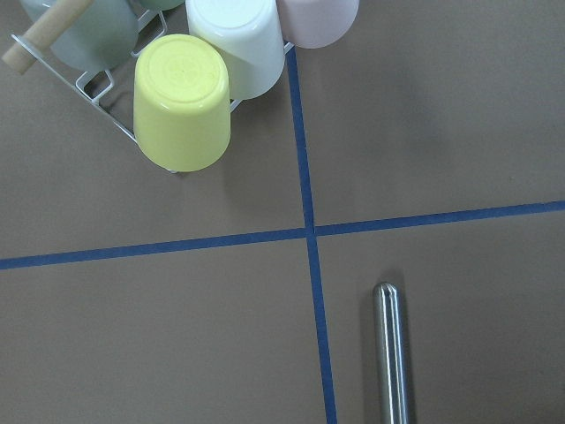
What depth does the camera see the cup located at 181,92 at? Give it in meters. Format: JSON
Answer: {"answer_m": 0.252}
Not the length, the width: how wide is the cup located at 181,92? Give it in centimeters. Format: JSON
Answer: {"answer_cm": 6.0}
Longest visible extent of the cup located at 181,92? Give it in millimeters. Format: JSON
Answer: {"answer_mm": 96}
